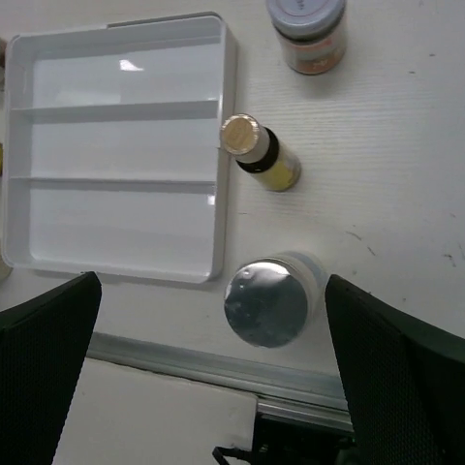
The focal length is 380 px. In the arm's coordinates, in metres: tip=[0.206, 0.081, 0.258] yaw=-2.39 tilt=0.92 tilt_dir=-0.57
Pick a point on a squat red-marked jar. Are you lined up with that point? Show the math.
Squat red-marked jar: at (310, 26)
Spot straight below the gripper: (266, 262)
Gap right in the image ≈ 0.023 m
Gap up in the image ≈ 0.178 m
Image right, in the arm's axes = (cos(yaw), sin(yaw)) = (cos(-2.39), sin(-2.39)) = (-0.731, -0.683)
Image up, in the arm's axes = (-sin(yaw), cos(yaw)) = (0.683, -0.731)
Move = gap right × image right + gap up × image up = 0.023 × (-0.731, -0.683) + 0.178 × (0.683, -0.731) = (0.105, -0.146) m
Goal = tip + move = (0.206, 0.081) + (0.105, -0.146) = (0.311, -0.065) m
Length of the move = √(0.105² + (-0.146)²) = 0.180 m
Lined up (within 0.02 m)? 0.180 ≥ 0.02, so no
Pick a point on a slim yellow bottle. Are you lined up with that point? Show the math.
Slim yellow bottle: at (259, 152)
Spot straight below the gripper: (266, 262)
Gap right in the image ≈ -0.007 m
Gap up in the image ≈ 0.073 m
Image right, in the arm's axes = (cos(yaw), sin(yaw)) = (cos(-2.39), sin(-2.39)) = (-0.731, -0.683)
Image up, in the arm's axes = (-sin(yaw), cos(yaw)) = (0.683, -0.731)
Move = gap right × image right + gap up × image up = -0.007 × (-0.731, -0.683) + 0.073 × (0.683, -0.731) = (0.055, -0.049) m
Goal = tip + move = (0.206, 0.081) + (0.055, -0.049) = (0.261, 0.032) m
Length of the move = √(0.055² + (-0.049)²) = 0.074 m
Lined up (within 0.02 m)? 0.074 ≥ 0.02, so no
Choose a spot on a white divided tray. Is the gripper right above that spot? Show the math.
White divided tray: at (116, 167)
Spot straight below the gripper: (266, 262)
Gap right in the image ≈ -0.208 m
Gap up in the image ≈ 0.096 m
Image right, in the arm's axes = (cos(yaw), sin(yaw)) = (cos(-2.39), sin(-2.39)) = (-0.731, -0.683)
Image up, in the arm's axes = (-sin(yaw), cos(yaw)) = (0.683, -0.731)
Move = gap right × image right + gap up × image up = -0.208 × (-0.731, -0.683) + 0.096 × (0.683, -0.731) = (0.218, 0.072) m
Goal = tip + move = (0.206, 0.081) + (0.218, 0.072) = (0.424, 0.153) m
Length of the move = √(0.218² + 0.072²) = 0.230 m
Lined up (within 0.02 m)? 0.230 ≥ 0.02, so no
